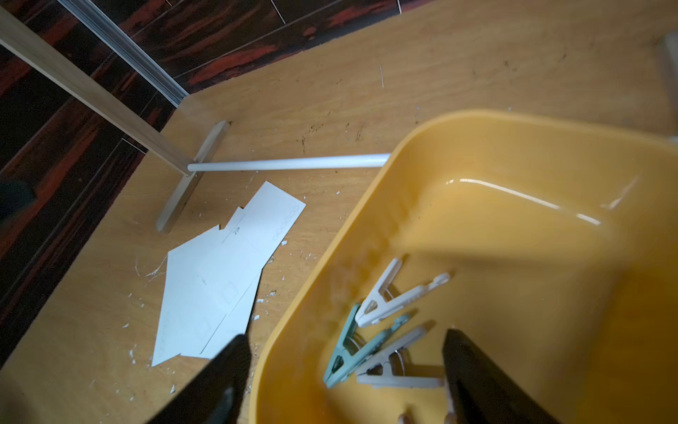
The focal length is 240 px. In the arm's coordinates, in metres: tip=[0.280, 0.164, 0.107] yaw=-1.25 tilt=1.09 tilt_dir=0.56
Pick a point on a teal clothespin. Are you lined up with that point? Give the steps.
Teal clothespin: at (344, 361)
Where the gripper would land if lowered straight down: (400, 359)
Gap right in the image ~ -0.040 m
Gap up in the image ~ -0.002 m
Image right, in the arm's axes = (cos(yaw), sin(yaw)) = (cos(-1.25), sin(-1.25)) = (0.315, -0.949)
Image up, in the arm's axes = (-sin(yaw), cos(yaw)) = (0.949, 0.315)
Move = gap right * image right + gap up * image up = -0.040 * (0.315, -0.949) + (-0.002) * (0.949, 0.315) = (-0.014, 0.037) m
Goal = tip + move = (0.280, 0.164) + (-0.014, 0.037) = (0.266, 0.201) m
Length of the move = sqrt((-0.014)**2 + 0.037**2) = 0.040 m
Lined up (within 0.02 m)? 0.040 >= 0.02, so no
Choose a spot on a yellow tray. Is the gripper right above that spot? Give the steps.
Yellow tray: at (533, 205)
Where the gripper would land if lowered straight down: (400, 359)
Gap right in the image ~ 0.113 m
Gap up in the image ~ 0.092 m
Image right, in the arm's axes = (cos(yaw), sin(yaw)) = (cos(-1.25), sin(-1.25)) = (0.315, -0.949)
Image up, in the arm's axes = (-sin(yaw), cos(yaw)) = (0.949, 0.315)
Move = gap right * image right + gap up * image up = 0.113 * (0.315, -0.949) + 0.092 * (0.949, 0.315) = (0.123, -0.078) m
Goal = tip + move = (0.280, 0.164) + (0.123, -0.078) = (0.403, 0.086) m
Length of the move = sqrt(0.123**2 + (-0.078)**2) = 0.146 m
Lined up (within 0.02 m)? 0.146 >= 0.02, so no
